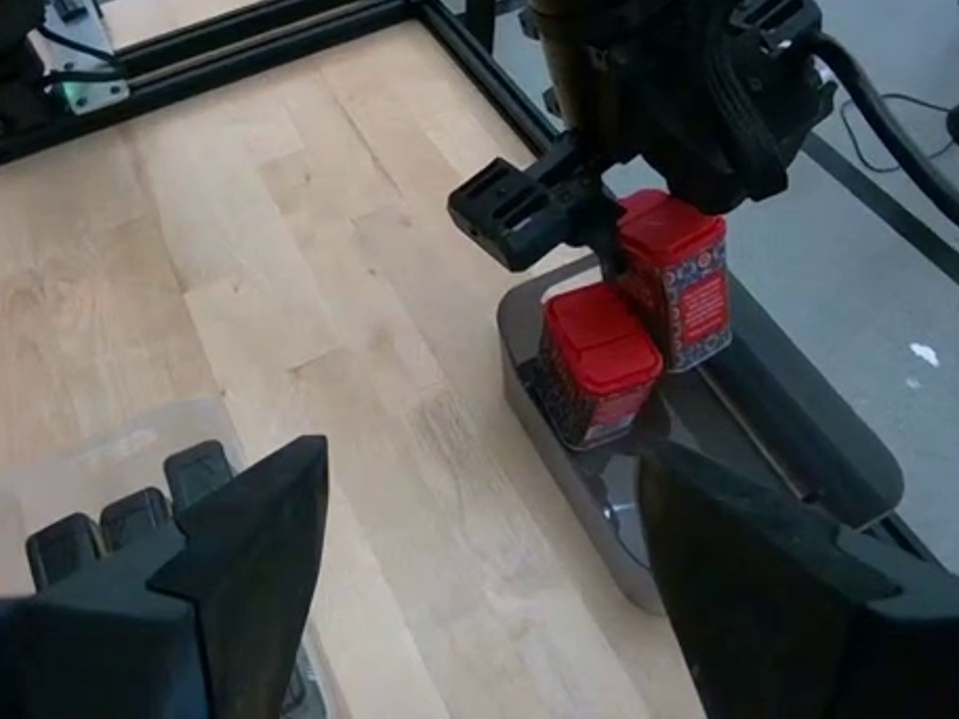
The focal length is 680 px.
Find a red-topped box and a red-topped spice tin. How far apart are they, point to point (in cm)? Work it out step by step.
Red-topped box: pixel (598, 352), depth ≈ 36.7 cm
Red-topped spice tin: pixel (674, 238), depth ≈ 32.7 cm
Difference in the image plane ≈ 6.1 cm
Depth difference = 36.7 - 32.7 = 4.0 cm
Straight-line distance = sqrt(difference in the image plane^2 + depth difference^2) = sqrt(6.1^2 + 4.0^2) = 7.3 cm
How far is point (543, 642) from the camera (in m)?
0.373
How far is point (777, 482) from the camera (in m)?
0.410
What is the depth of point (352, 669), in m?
0.371
